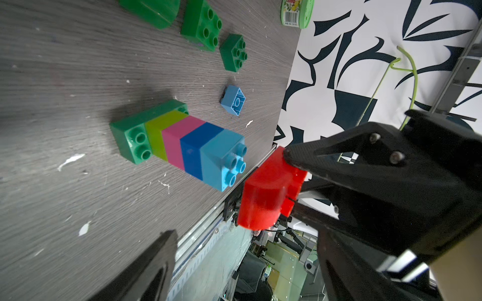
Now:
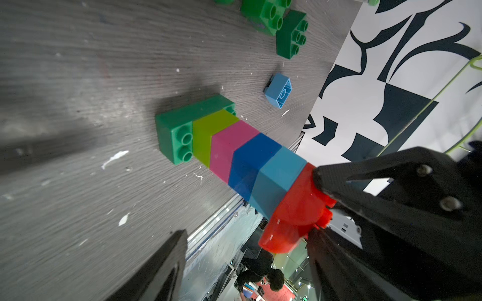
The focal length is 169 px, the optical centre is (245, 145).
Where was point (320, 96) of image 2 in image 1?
[283, 108]
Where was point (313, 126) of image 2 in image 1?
[283, 136]
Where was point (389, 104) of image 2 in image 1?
[341, 107]
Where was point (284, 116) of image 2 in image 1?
[248, 126]
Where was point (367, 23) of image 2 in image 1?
[309, 44]
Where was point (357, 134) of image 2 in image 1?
[321, 137]
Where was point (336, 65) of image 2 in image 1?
[292, 81]
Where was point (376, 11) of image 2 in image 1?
[314, 34]
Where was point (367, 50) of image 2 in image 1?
[314, 65]
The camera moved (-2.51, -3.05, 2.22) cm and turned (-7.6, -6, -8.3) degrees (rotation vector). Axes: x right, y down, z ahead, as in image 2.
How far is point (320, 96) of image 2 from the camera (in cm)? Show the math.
In image 1: (283, 108)
Lens distortion: small
Corrected for the turn = (283, 108) rotated by (7.6, 6, 8.3) degrees = (311, 90)
Disparity in x = 311 − 320 = -9 px, too small to triangulate
Depth ≈ 63.5 cm
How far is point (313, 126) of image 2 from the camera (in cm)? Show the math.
In image 1: (283, 136)
Lens distortion: small
Corrected for the turn = (283, 136) rotated by (7.6, 6, 8.3) degrees = (305, 120)
Disparity in x = 305 − 313 = -8 px, too small to triangulate
Depth ≈ 67.9 cm
